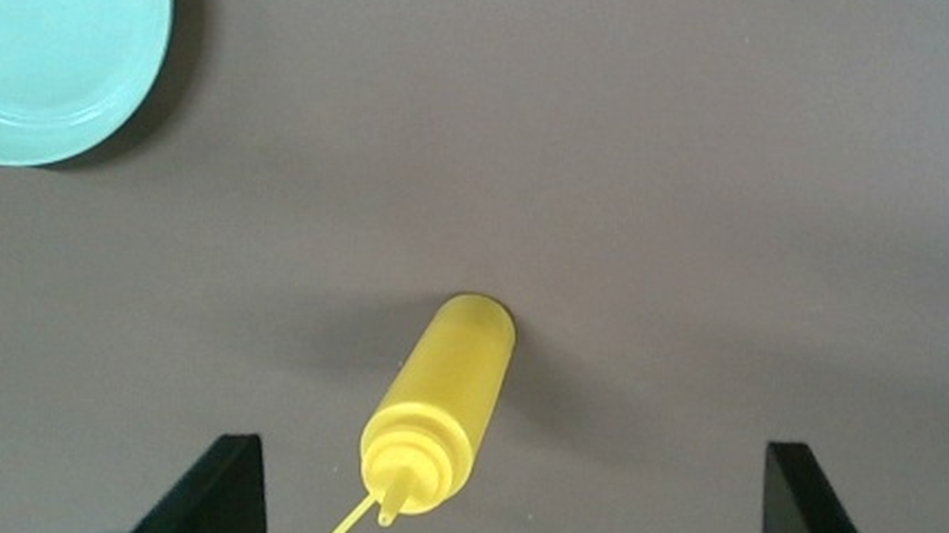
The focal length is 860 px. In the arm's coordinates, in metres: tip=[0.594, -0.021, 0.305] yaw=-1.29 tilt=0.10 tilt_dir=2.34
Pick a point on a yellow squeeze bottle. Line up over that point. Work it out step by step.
Yellow squeeze bottle: pixel (423, 437)
Spot straight below the gripper: (602, 166)
Gap right in the picture ≈ -0.066 m
Gap up in the picture ≈ -0.084 m
Picture right, in the arm's axes = (cos(yaw), sin(yaw)) = (cos(-1.29), sin(-1.29)) = (0.277, -0.961)
Picture up, in the arm's axes = (-sin(yaw), cos(yaw)) = (0.961, 0.277)
Move = gap right · picture right + gap up · picture up = -0.066 · (0.277, -0.961) + (-0.084) · (0.961, 0.277) = (-0.099, 0.040) m
Goal = tip + move = (0.594, -0.021) + (-0.099, 0.040) = (0.495, 0.019) m
Distance to move = √((-0.099)² + 0.040²) = 0.107 m
Lined up before the move (within 0.02 m)? 0.107 ≥ 0.02, so no
